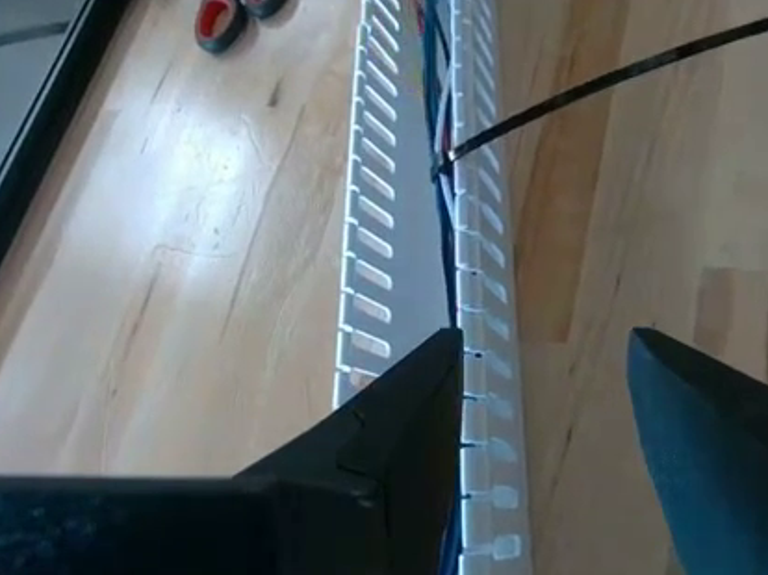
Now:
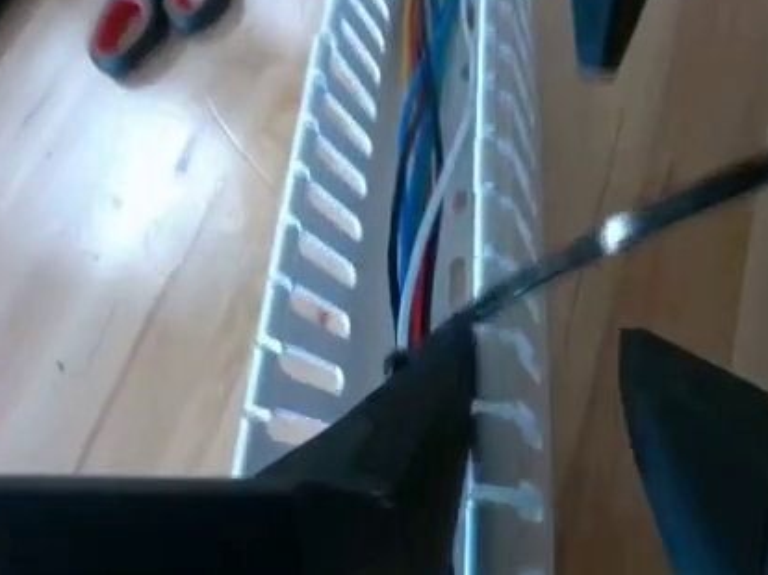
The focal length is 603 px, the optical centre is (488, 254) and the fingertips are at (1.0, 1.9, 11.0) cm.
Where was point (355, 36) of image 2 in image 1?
[380, 2]
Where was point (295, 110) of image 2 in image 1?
[344, 57]
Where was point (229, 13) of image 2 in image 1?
[289, 1]
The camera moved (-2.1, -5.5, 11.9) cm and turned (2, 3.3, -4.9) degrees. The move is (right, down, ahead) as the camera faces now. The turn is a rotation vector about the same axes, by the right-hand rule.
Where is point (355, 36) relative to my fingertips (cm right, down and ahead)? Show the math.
Match in image 1: (380, 2)
Lens distortion: small, but the shift is too small to rely on once the turn is undone
Estimated depth ≈ 18.9 cm
Right of the camera = (x - centre x) × depth / focal length = (355 - 488) × 18.9 / 603 = -4.2 cm
Down from the camera = (y - centre y) × depth / focal length = (36 - 254) × 18.9 / 603 = -6.8 cm
From the fingertips = (right, down, depth) - fingertips = (-4.2, -6.8, 18.9) - (1.0, 1.9, 11.0) = (-5.2, -8.7, 7.9) cm
Between the fingers? no
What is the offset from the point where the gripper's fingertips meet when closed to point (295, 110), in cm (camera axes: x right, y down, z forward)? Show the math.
Match in image 1: (344, 57)
Lens distortion: small
Corrected for the turn = (344, 57) rotated by (-2, -3.3, 4.9) degrees = (325, 64)
Parallax in y = 64 - 110 = -46 px
Pixels from centre = 64 - 254 = -190 px
Depth = (focal length × move down - pixels from centre × move ahead) / parallax = (603 × (-5.5) - (-190) × 11.9) / (-46) = (-3316.5 - (-2261)) / (-46) = -1055.5 / (-46) = 22.9 cm
Right of the camera = (x - centre x) × depth / focal length = (295 - 488) × 22.9 / 603 = -7.3 cm
Down from the camera = (y - centre y) × depth / focal length = (110 - 254) × 22.9 / 603 = -5.5 cm
From the fingertips = (right, down, depth) - fingertips = (-7.3, -5.5, 22.9) - (1.0, 1.9, 11.0) = (-8.3, -7.4, 11.9) cm
Between the fingers? no
